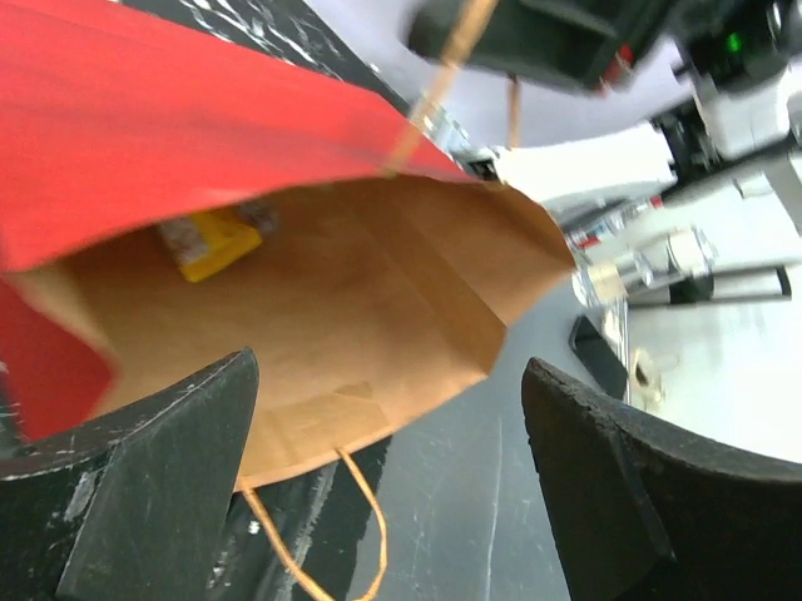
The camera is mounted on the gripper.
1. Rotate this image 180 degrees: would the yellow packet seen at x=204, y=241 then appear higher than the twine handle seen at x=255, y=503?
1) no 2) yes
1)
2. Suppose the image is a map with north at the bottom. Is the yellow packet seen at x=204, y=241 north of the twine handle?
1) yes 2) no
2)
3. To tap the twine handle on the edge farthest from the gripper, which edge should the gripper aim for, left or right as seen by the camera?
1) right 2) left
2)
